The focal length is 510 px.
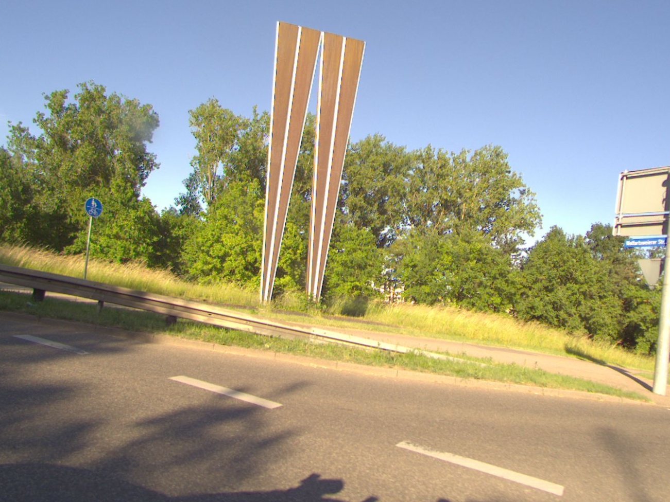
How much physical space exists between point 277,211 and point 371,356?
13511 millimetres

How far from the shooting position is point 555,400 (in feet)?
27.0

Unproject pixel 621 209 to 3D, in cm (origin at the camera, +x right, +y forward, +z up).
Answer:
(759, 1309, 107)

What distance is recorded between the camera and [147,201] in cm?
5838

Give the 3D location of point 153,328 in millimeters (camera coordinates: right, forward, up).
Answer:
(-3100, 8878, -1297)

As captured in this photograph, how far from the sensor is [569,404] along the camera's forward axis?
817 centimetres

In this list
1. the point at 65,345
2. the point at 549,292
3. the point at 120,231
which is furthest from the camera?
the point at 549,292

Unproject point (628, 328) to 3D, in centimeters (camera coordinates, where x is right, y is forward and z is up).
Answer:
(3955, 6585, -1009)

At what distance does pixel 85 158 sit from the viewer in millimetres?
65193

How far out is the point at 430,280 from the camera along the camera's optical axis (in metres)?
55.6

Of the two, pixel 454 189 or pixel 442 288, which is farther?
pixel 454 189

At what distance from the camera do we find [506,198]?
7317 cm

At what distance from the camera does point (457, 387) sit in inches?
323

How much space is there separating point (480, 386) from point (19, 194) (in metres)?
57.3

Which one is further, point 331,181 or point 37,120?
point 37,120

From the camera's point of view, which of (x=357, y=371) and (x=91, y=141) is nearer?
(x=357, y=371)

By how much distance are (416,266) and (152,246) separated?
30002mm

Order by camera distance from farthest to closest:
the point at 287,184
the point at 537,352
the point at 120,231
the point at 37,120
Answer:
1. the point at 37,120
2. the point at 120,231
3. the point at 287,184
4. the point at 537,352

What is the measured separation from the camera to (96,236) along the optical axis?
58.0 m

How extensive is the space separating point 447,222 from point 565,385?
63.8 metres

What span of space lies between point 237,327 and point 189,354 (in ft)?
4.40

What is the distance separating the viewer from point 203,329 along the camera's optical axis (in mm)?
9542

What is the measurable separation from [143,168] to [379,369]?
232 ft
